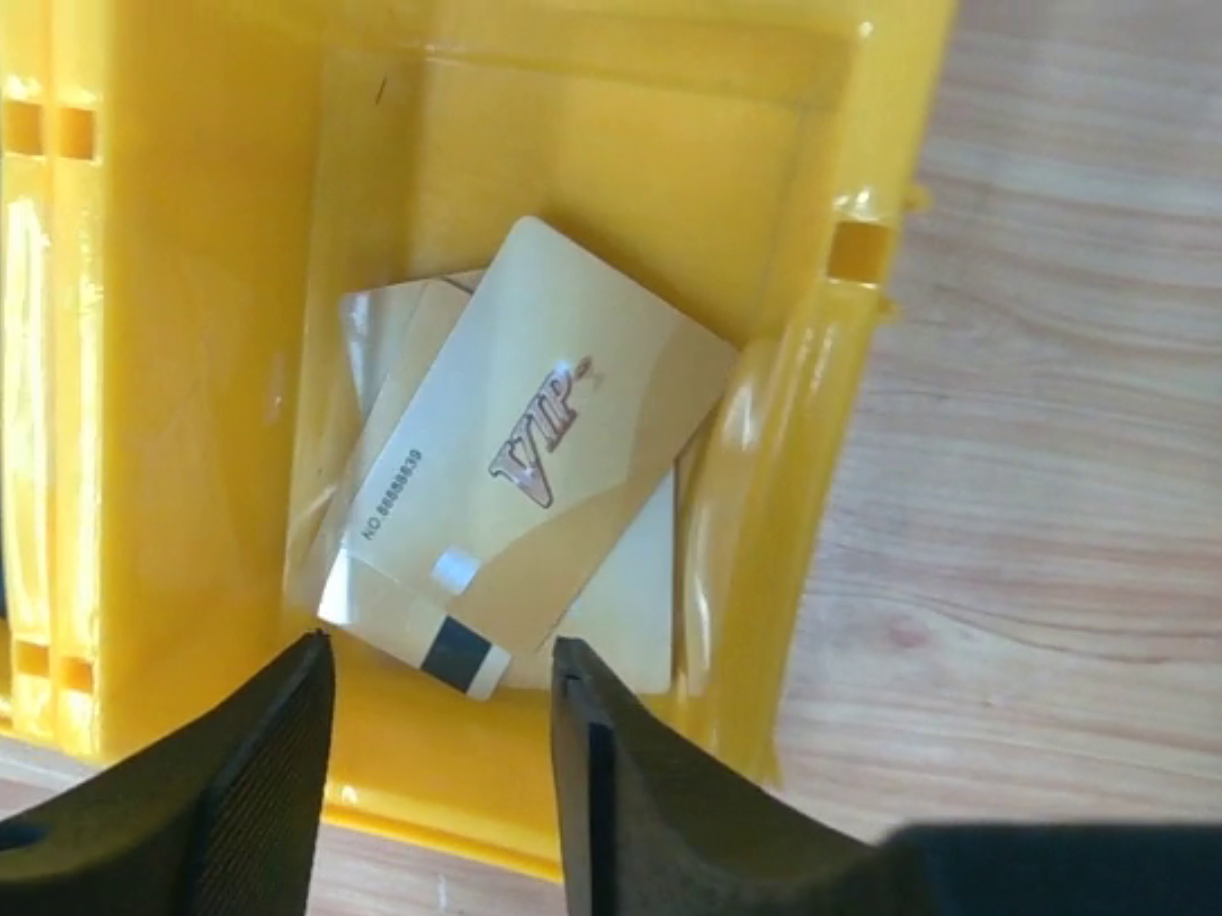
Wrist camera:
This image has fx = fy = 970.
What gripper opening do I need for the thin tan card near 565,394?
5.5 cm

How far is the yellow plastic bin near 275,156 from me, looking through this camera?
18.8 cm

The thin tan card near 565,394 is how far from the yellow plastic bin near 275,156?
7.5 cm

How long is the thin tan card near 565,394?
8.4 cm

